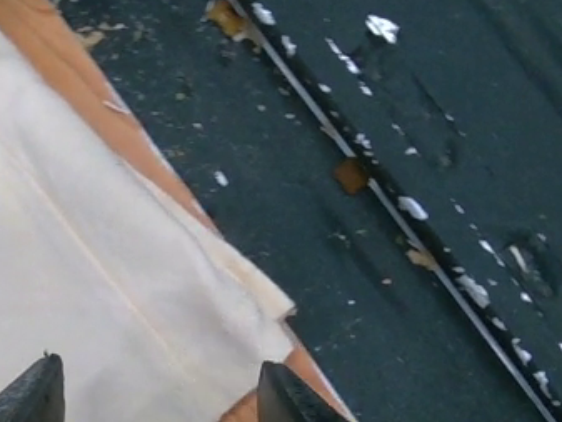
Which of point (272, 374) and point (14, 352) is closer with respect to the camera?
point (272, 374)

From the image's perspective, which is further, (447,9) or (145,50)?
(145,50)

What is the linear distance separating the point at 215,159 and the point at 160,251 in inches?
1.36

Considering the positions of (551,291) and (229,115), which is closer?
(551,291)

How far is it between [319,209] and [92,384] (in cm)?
7.5

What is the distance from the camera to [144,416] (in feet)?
0.565

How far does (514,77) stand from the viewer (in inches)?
7.06

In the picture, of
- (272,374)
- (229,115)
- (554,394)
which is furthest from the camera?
(229,115)

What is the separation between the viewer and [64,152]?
17.9cm

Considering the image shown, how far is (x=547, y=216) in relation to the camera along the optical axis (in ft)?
0.579

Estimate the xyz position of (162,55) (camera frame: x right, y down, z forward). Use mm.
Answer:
(-33, -42, 202)

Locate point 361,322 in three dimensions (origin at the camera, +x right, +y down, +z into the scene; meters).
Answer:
(0.020, 0.030, 0.192)

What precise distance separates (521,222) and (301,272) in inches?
2.13

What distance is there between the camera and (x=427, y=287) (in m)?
0.194

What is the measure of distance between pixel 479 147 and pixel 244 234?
6.1 centimetres

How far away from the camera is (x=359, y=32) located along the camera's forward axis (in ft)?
0.596

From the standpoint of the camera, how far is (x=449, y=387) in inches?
7.50

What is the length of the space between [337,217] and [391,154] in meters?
0.026

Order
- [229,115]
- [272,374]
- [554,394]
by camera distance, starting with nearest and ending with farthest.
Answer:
[272,374] < [554,394] < [229,115]

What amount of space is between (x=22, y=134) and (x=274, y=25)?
68 mm

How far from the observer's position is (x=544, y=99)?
179 millimetres

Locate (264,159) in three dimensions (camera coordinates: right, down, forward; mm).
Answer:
(-5, -14, 199)

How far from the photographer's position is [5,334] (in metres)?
0.174
